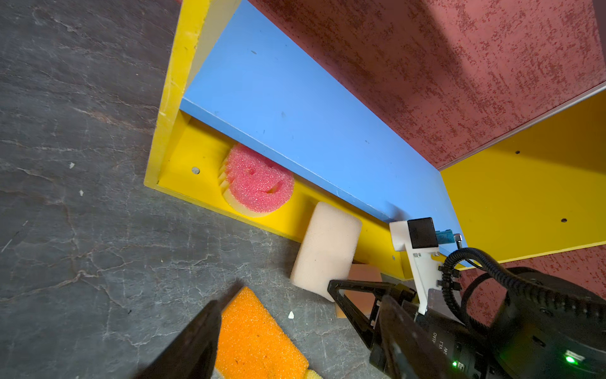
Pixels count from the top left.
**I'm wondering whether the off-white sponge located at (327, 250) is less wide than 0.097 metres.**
Yes

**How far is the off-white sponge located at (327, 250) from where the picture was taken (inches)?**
Depth: 11.4 inches.

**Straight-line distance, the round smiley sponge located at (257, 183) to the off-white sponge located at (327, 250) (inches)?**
I get 5.0 inches.

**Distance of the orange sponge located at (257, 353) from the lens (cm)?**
Somewhere near 22.5 centimetres.

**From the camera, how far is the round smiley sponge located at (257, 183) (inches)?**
Close to 11.1 inches.

